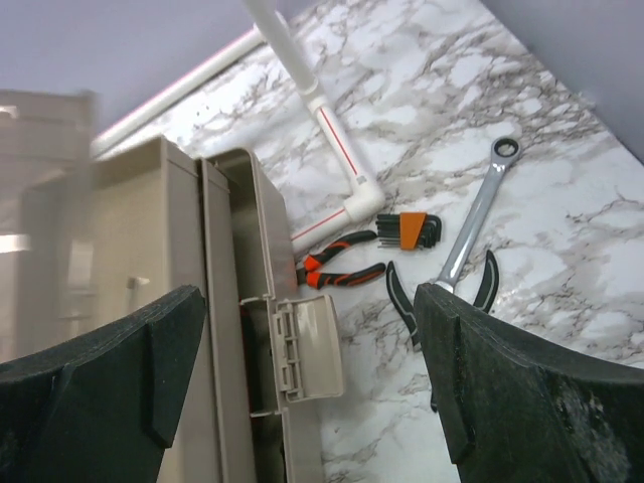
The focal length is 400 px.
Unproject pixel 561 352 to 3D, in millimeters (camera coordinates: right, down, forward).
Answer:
(50, 23, 82)

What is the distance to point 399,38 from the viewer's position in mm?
566

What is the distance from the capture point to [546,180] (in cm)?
43.3

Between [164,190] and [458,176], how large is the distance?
1.074 feet

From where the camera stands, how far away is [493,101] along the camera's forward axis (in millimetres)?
485

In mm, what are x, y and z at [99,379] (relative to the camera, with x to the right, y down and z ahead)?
(-47, 28, 82)

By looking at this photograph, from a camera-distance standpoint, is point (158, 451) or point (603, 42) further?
point (603, 42)

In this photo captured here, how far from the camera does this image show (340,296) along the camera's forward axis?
1.555 feet

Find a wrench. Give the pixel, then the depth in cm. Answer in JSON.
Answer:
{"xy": [478, 216], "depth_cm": 44.3}

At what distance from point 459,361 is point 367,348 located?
0.351 metres

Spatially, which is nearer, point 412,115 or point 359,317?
point 359,317

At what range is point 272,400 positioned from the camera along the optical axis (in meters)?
0.385

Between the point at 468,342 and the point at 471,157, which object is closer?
the point at 468,342

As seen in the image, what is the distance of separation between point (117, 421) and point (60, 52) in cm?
67.7

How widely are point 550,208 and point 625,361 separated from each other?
162mm

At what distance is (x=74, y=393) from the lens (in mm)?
74

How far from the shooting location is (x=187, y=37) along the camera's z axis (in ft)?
2.051

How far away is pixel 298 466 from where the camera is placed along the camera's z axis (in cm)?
33.8
